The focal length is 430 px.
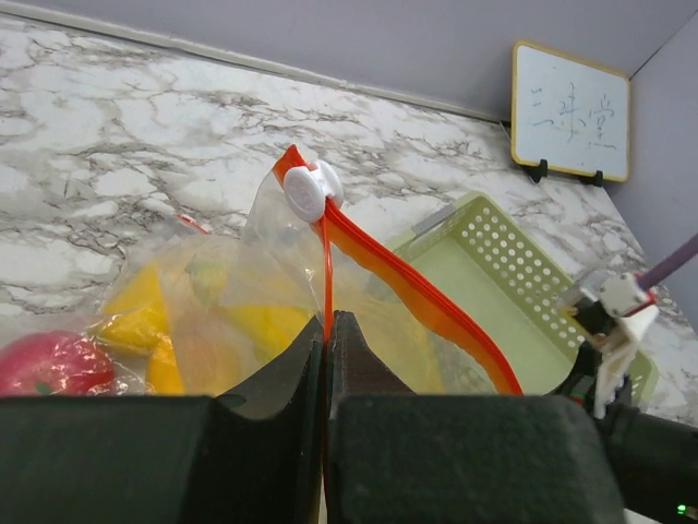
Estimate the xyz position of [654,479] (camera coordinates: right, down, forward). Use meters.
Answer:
(0.160, 0.112, 0.223)

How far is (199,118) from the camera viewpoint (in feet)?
1.78

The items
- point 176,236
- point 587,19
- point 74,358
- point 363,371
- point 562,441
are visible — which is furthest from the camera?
point 587,19

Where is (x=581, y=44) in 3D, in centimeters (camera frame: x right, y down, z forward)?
(40.9, -40.0, 75.6)

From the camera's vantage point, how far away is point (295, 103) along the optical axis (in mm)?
632

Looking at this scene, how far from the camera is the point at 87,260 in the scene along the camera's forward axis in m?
0.39

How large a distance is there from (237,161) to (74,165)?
172mm

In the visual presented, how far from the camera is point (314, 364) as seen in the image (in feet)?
0.32

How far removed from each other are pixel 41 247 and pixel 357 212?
0.34 meters

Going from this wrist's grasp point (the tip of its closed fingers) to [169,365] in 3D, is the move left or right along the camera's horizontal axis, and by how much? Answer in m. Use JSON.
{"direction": "left", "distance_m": 0.125}

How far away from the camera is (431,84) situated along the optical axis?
2.526 feet

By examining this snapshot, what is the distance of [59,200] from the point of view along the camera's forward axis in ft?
1.36

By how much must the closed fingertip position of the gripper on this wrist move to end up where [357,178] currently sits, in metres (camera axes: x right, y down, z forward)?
(0.013, -0.141, 0.440)

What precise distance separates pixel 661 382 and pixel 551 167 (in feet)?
1.25

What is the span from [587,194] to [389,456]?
901 millimetres

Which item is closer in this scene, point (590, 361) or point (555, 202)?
point (590, 361)

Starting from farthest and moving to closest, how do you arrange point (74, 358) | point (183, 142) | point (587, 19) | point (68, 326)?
point (587, 19)
point (183, 142)
point (68, 326)
point (74, 358)

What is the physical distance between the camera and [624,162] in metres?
0.83

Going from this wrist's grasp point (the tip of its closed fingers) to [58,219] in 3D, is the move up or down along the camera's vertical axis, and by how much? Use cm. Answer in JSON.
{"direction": "up", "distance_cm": 6.4}

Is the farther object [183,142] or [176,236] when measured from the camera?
[183,142]

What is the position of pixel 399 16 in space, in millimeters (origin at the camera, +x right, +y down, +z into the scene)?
(72, -387, 654)

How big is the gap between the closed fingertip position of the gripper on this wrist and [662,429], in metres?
0.21

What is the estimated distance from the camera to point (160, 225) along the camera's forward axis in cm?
44.0

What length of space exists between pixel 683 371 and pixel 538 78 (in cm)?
52.4

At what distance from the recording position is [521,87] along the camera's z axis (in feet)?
2.38

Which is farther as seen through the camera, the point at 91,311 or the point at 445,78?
the point at 445,78

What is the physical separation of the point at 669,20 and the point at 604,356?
2.671 feet
